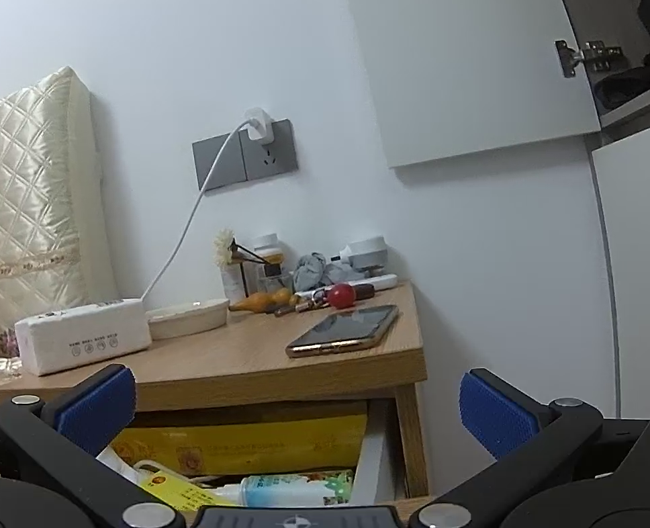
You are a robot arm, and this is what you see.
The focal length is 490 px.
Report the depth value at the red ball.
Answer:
59.7 centimetres
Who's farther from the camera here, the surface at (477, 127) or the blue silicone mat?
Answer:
can't see any blue silicone mat
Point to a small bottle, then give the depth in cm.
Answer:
(281, 492), 37.7 centimetres
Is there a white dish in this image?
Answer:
yes
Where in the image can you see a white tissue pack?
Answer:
(83, 337)
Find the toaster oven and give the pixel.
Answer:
toaster oven not visible
